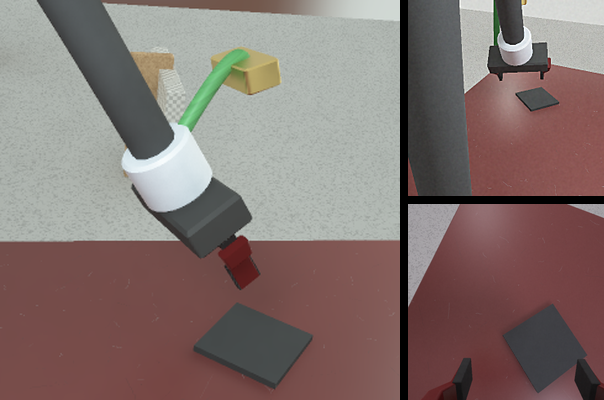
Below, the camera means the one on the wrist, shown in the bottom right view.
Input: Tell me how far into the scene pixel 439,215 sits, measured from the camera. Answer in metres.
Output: About 1.140 m.
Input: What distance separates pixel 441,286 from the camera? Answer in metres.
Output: I'd estimate 0.238 m.
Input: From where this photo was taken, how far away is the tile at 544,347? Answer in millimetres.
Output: I'd say 224 mm.
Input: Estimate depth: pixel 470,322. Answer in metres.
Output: 0.230 m from the camera.
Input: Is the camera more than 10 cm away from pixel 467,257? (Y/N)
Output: Y
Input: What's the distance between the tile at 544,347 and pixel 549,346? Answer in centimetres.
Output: roughly 0.7 cm
